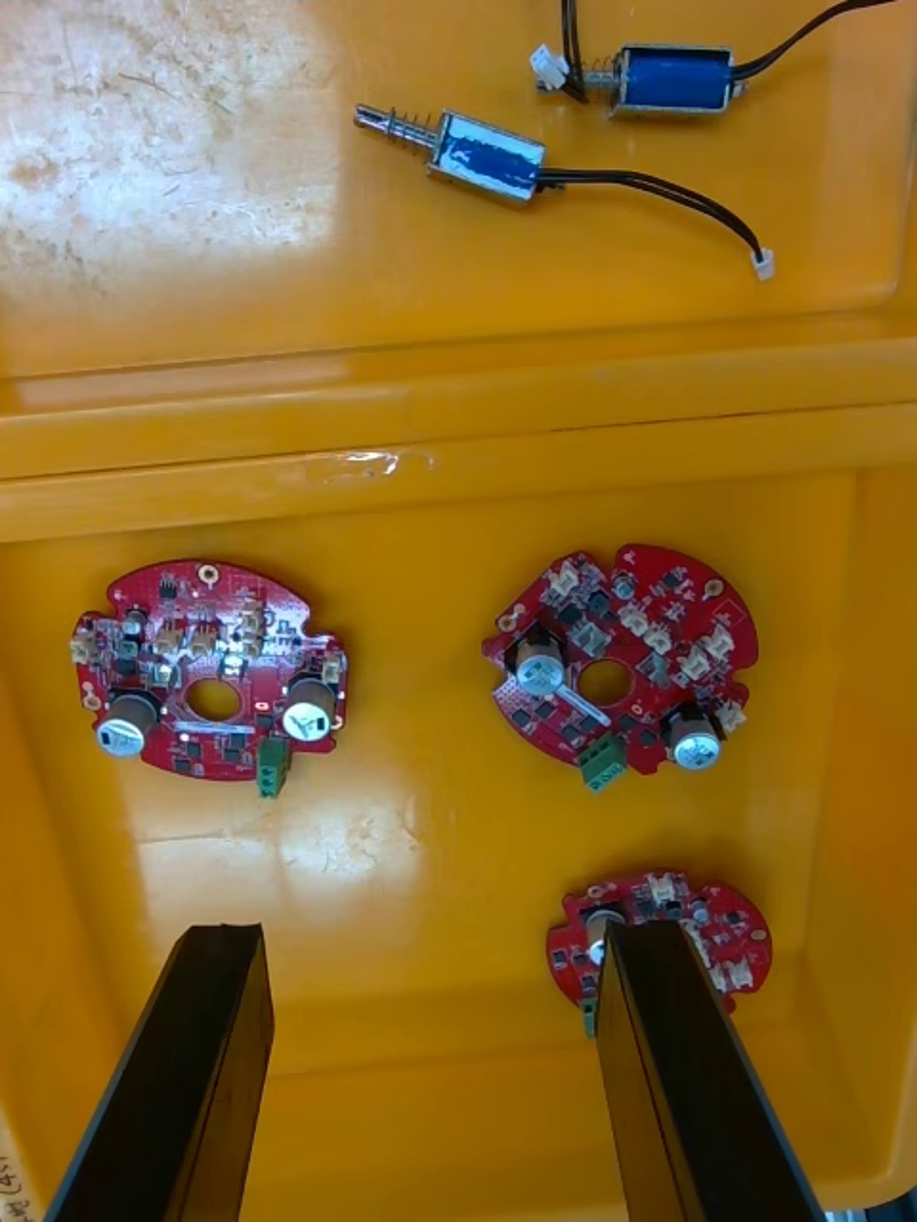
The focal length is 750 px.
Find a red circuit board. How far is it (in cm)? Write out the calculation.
Position in the image: (190, 621)
Edge pixels: (77, 670), (346, 670)
Size in pixels = 346 − 77 = 269 px
Physical size ≈ 9.2 cm
Depth = focal length × physical size ÷ size in pixels = 750 × 9.2 ÷ 269 = 25.7 cm
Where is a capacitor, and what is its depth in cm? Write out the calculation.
Position in the image: (128, 722)
Edge pixels: (111, 752), (142, 693)
Size in pixels = √((142 − 111)² + (752 − 693)²) = 67 px
Physical size ≈ 2.1 cm
Depth = focal length × physical size ÷ size in pixels = 750 × 2.1 ÷ 67 = 23.5 cm
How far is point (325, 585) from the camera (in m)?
0.255
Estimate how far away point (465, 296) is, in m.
0.227
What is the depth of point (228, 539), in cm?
24.8
